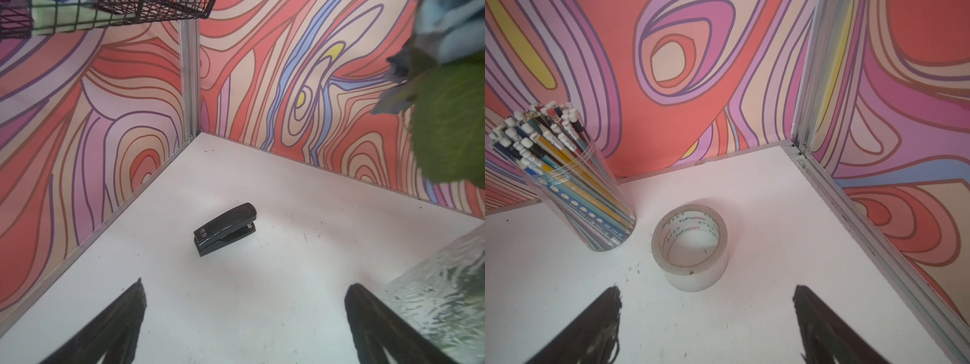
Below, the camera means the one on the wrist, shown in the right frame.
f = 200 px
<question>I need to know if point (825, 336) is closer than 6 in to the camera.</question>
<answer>yes</answer>
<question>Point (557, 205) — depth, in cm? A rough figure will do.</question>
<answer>23 cm</answer>
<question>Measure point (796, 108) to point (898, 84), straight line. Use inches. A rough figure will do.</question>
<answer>7 in</answer>
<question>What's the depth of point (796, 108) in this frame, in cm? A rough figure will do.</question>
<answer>44 cm</answer>
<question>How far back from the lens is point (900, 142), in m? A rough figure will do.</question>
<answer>0.29 m</answer>
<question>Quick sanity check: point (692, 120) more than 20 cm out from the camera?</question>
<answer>yes</answer>
